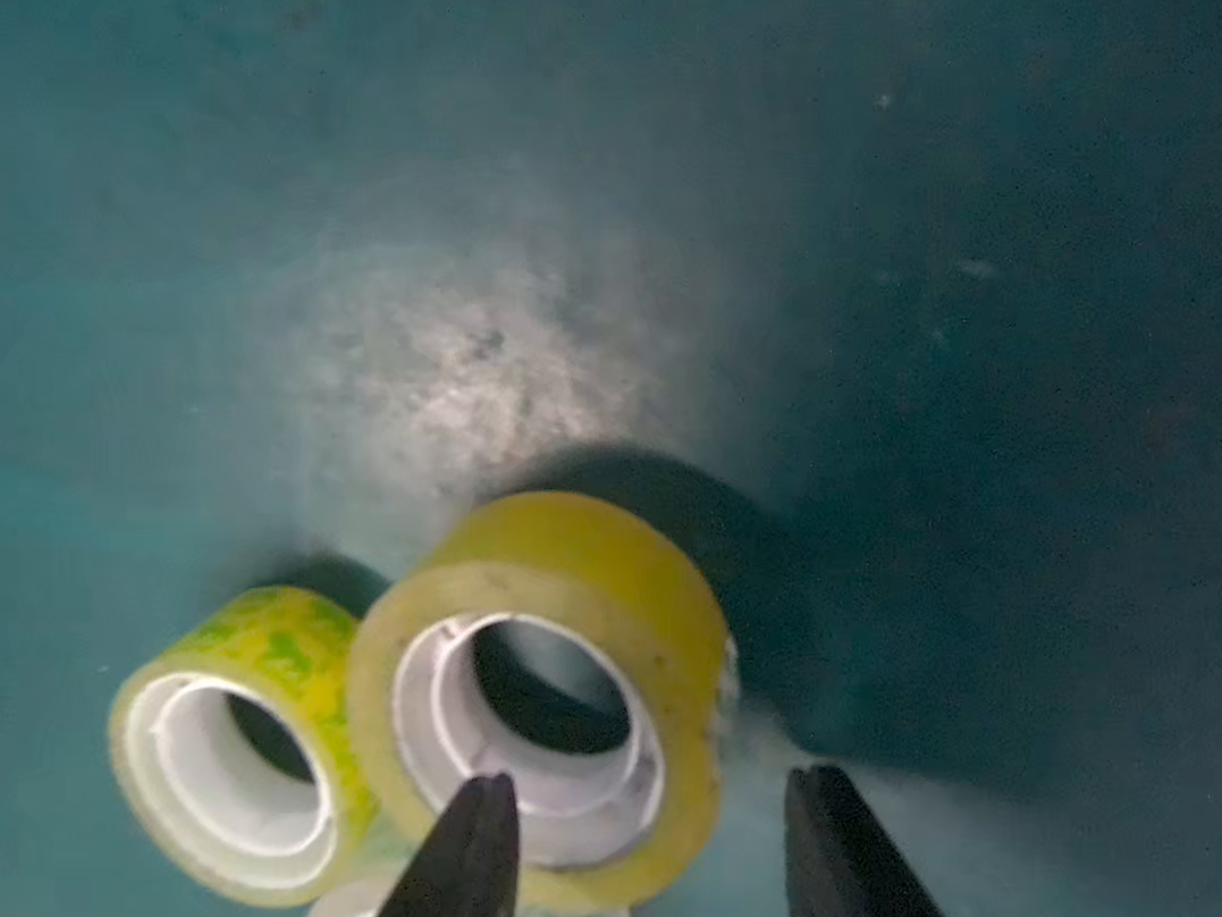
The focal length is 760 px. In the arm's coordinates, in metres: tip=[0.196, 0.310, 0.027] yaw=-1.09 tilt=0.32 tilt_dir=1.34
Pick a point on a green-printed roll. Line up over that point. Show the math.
Green-printed roll: at (268, 636)
Going straight down, the gripper lands at: (634, 846)
Error right in the image ≈ -0.057 m
Error up in the image ≈ 0.015 m
Image right, in the arm's axes = (cos(yaw), sin(yaw)) = (cos(-1.09), sin(-1.09)) = (0.462, -0.887)
Image up, in the arm's axes = (-sin(yaw), cos(yaw)) = (0.887, 0.462)
Move = error right * image right + error up * image up = -0.057 * (0.462, -0.887) + 0.015 * (0.887, 0.462) = (-0.013, 0.057) m
New position = tip + move = (0.196, 0.310) + (-0.013, 0.057) = (0.183, 0.367) m
Length of the move = sqrt((-0.013)^2 + 0.057^2) = 0.058 m
Already lined up (within 0.02 m)? 0.058 >= 0.02, so no
